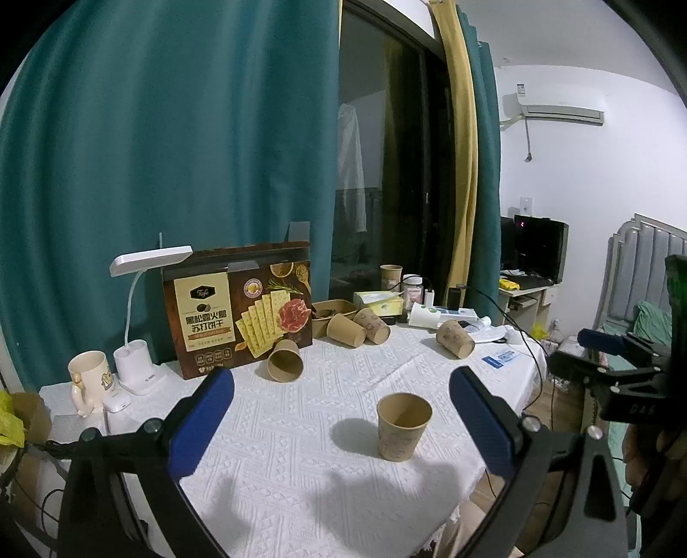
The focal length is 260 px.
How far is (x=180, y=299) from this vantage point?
0.441m

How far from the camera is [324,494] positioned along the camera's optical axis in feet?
0.862

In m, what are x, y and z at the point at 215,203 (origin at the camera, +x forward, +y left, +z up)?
(0.539, 0.289, 0.207)

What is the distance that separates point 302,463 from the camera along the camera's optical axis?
0.313m

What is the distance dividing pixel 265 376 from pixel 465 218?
1088mm

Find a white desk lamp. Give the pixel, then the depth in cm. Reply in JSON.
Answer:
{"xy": [138, 344], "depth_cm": 44.6}

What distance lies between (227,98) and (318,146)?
0.878 ft

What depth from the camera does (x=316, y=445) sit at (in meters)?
0.350

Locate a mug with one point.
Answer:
[89, 380]

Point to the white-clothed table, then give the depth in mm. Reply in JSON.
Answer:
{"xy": [309, 429], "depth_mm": 382}

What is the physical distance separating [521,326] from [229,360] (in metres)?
1.735

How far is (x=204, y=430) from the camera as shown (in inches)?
3.10

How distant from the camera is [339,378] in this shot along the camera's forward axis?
529mm

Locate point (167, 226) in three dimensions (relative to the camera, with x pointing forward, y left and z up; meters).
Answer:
(0.475, 0.379, 0.144)

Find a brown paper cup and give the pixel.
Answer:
[402, 426]

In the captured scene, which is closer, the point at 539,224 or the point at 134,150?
the point at 134,150

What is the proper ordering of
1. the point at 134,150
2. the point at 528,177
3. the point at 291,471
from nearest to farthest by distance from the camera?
the point at 291,471
the point at 134,150
the point at 528,177

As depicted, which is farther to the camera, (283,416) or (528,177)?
(528,177)

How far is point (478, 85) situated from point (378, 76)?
2.123 feet

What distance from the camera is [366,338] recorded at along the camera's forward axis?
69.9 cm

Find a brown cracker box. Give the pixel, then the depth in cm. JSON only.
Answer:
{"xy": [241, 309], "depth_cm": 52.5}

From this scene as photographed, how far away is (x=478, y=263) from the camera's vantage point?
118.7 centimetres
